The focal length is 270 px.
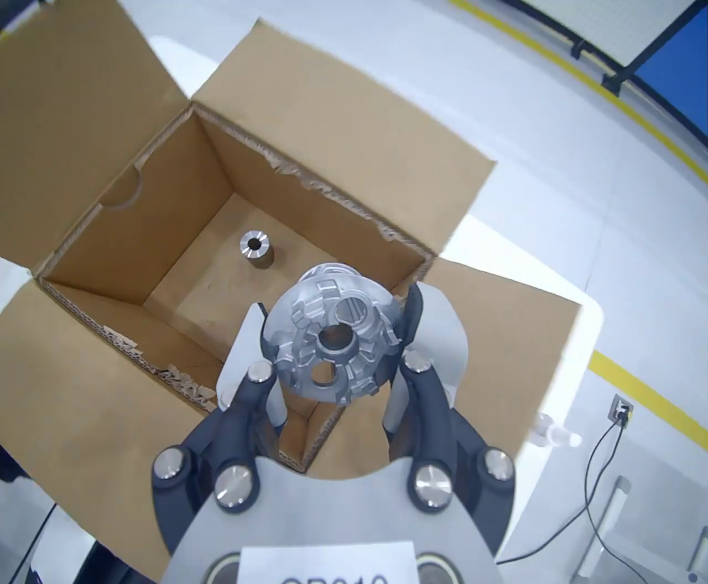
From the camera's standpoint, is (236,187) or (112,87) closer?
(112,87)

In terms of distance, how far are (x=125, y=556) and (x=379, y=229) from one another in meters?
0.33

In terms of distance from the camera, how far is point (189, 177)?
1.032 feet

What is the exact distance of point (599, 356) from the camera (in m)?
1.08

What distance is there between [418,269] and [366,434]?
161 mm

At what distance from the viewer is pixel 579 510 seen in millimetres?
951

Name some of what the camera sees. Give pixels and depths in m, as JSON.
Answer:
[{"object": "box", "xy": [182, 182], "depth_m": 0.310}]

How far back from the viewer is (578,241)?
1255 millimetres

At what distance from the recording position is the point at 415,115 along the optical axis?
26.9cm

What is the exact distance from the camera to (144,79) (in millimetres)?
218

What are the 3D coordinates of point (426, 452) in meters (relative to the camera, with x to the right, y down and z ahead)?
(0.019, 0.038, 0.063)

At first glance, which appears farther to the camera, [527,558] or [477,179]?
[527,558]

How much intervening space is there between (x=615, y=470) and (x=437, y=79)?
6.526 feet

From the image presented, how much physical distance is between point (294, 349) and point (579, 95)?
230.7 centimetres

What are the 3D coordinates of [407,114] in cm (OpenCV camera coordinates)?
(6.3, -18.6, 26.8)

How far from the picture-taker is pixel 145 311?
355 millimetres

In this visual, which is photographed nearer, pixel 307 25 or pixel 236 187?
pixel 236 187

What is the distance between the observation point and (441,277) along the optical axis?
24.0 cm
